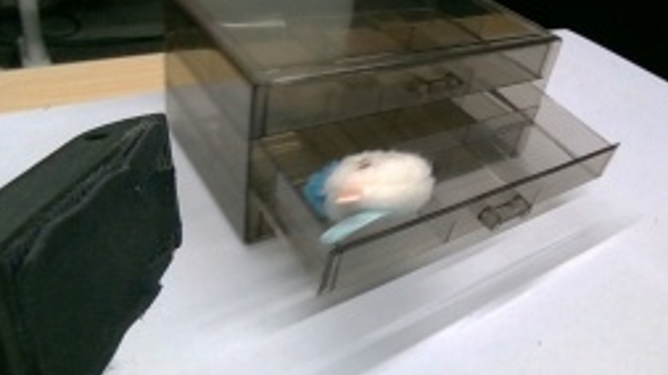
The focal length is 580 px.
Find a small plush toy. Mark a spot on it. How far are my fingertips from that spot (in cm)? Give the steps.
Where the fingertips would meet: pixel (468, 139), depth: about 11.2 cm
Small plush toy: pixel (373, 186), depth: about 26.6 cm
Forward = object depth - fingertip depth = 26.6 - 11.2 = 15.4 cm
Right of the fingertips: about -3.0 cm
Down from the fingertips: about 2.4 cm
Total distance = sqrt(forward^2 + right^2 + down^2) = sqrt(15.4^2 + (-3.0)^2 + 2.4^2) = 15.9 cm
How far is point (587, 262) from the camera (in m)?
0.37
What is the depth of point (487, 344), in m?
0.30
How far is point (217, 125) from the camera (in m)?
0.32
